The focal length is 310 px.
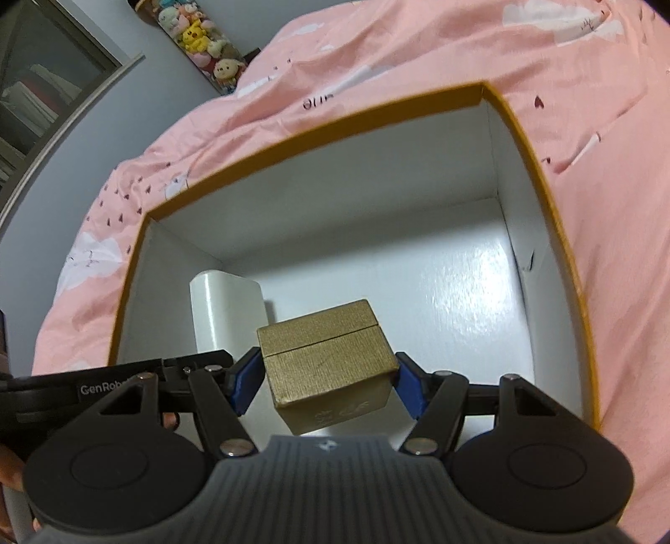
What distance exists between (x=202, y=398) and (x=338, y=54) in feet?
1.603

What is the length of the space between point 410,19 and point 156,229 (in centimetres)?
44.4

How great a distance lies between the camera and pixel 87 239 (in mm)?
457

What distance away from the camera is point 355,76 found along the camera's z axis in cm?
37.2

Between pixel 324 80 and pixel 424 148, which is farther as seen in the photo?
pixel 324 80

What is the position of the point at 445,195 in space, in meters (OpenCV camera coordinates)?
(0.091, -0.068, 0.230)

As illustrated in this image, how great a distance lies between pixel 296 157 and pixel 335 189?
0.043 metres

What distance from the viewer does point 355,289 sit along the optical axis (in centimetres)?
26.0

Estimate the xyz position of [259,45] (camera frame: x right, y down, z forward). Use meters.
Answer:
(-0.442, -1.496, 1.548)

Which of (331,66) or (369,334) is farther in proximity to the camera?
(331,66)

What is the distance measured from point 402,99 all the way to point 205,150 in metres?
0.364

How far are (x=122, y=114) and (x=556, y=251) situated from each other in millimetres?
1772

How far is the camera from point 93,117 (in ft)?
3.373

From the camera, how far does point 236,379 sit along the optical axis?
10.5 centimetres

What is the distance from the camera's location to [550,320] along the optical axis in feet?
0.391

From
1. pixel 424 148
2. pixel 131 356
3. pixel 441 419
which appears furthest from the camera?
pixel 131 356

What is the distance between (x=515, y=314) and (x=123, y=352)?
304 millimetres

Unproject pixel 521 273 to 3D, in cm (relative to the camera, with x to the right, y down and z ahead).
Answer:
(13.0, -0.6, 18.4)

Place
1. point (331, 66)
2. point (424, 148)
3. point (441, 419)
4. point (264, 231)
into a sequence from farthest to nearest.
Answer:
point (331, 66) > point (264, 231) > point (424, 148) > point (441, 419)

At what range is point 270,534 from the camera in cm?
3.5

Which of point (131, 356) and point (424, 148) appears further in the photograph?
point (131, 356)

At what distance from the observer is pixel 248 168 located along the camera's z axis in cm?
21.2

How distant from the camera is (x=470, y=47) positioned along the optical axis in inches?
10.70
